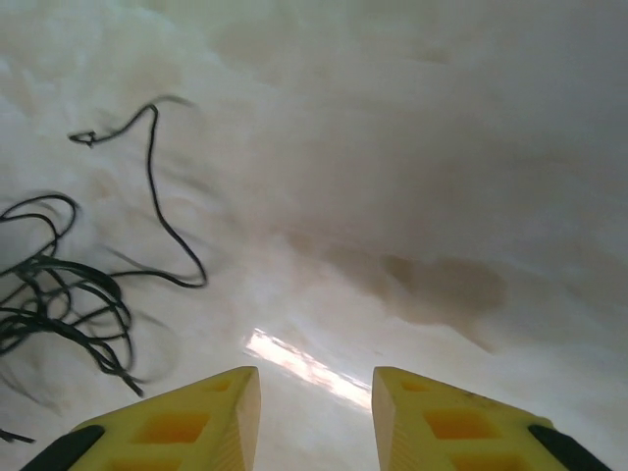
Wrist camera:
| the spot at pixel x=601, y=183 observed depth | 11.1 cm |
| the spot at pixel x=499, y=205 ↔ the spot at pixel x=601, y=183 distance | 2.8 cm |
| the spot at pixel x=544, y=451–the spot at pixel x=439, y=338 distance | 7.3 cm |
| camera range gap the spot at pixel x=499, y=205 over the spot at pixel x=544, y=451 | 6.3 cm |
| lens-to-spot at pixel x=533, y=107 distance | 11.5 cm |
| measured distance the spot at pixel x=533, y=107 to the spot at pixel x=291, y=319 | 10.6 cm |
